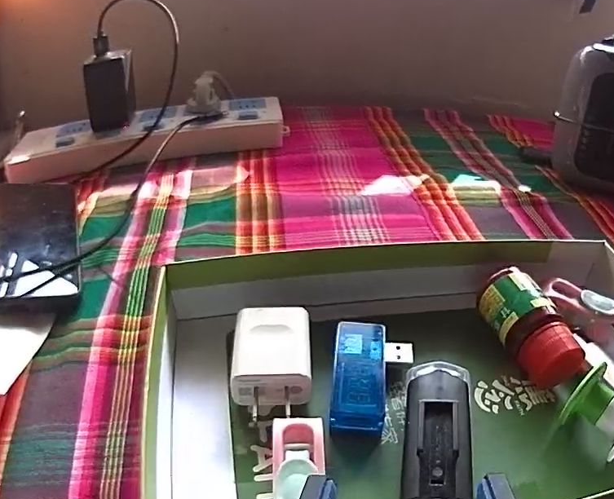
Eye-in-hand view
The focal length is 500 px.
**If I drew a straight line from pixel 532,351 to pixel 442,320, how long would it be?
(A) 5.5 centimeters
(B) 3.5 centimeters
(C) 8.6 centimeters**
(A) 5.5 centimeters

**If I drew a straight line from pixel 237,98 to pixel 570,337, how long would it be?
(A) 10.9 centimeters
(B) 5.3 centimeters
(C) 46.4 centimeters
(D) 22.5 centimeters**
(C) 46.4 centimeters

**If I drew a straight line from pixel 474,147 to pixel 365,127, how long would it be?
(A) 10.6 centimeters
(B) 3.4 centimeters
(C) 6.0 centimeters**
(A) 10.6 centimeters

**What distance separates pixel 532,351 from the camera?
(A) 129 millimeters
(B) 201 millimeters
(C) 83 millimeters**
(B) 201 millimeters

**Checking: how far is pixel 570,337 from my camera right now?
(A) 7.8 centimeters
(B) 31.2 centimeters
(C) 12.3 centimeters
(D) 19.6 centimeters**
(D) 19.6 centimeters

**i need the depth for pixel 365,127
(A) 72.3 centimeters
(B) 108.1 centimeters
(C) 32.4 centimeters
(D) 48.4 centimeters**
(D) 48.4 centimeters

